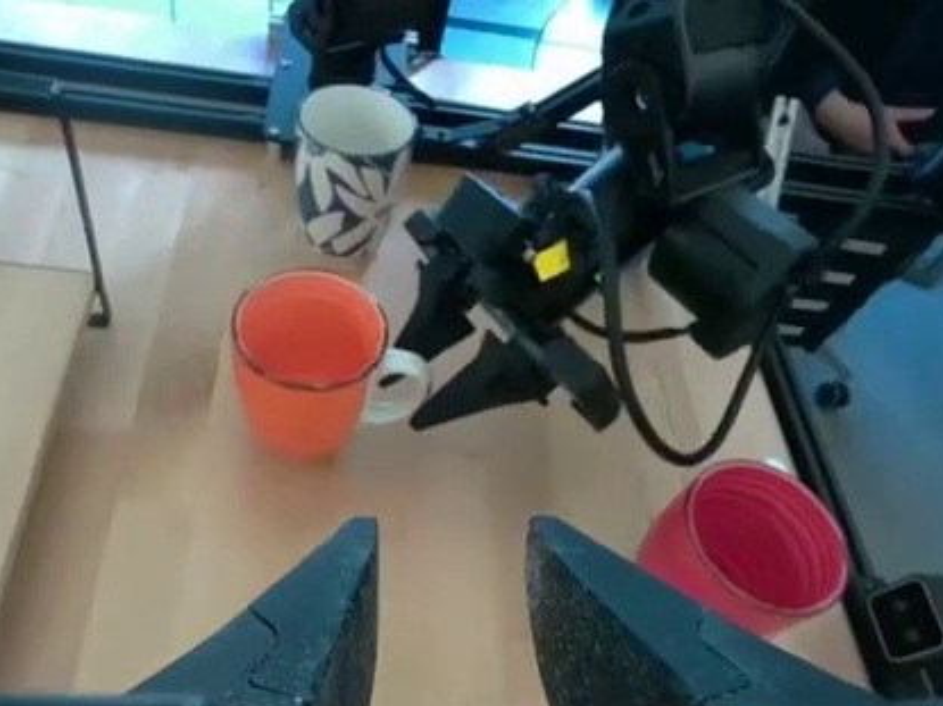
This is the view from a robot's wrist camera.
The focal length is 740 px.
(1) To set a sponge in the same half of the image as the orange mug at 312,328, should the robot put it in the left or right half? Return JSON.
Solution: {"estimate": "left"}
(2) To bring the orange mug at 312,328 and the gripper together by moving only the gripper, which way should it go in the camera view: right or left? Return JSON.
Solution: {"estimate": "left"}
